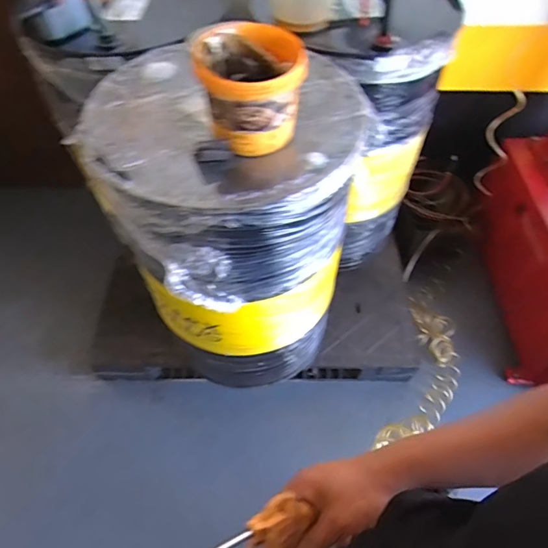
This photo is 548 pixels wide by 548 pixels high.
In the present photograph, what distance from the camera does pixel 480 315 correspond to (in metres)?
1.51

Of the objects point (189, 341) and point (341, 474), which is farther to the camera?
point (189, 341)

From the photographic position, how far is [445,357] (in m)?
1.51

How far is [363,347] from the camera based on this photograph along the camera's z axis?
4.500 feet

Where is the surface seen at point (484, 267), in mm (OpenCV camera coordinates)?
(811, -26, 1585)

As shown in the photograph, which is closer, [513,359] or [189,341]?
[189,341]

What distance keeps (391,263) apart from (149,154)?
1.12m

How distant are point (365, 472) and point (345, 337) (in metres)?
0.97

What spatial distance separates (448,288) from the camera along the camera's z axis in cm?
161.5

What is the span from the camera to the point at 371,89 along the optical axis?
3.482ft

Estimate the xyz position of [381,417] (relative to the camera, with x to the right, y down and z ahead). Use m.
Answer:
(0.396, 0.528, 1.514)

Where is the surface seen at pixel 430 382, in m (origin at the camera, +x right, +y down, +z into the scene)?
(0.575, 0.397, 1.506)

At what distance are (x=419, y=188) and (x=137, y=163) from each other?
1.30m

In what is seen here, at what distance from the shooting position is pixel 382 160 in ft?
4.10

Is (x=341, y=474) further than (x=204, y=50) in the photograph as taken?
No

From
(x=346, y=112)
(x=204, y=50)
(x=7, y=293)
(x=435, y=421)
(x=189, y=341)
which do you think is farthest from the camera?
(x=7, y=293)

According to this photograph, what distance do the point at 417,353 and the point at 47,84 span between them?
1404 mm

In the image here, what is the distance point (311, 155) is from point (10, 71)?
167.6cm

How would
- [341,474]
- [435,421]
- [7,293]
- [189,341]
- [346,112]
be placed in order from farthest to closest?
1. [7,293]
2. [435,421]
3. [189,341]
4. [346,112]
5. [341,474]

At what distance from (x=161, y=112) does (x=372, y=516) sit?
79.2 centimetres

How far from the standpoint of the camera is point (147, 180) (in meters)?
0.72

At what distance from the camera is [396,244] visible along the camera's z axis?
5.830 feet

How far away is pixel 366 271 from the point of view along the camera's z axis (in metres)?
1.57
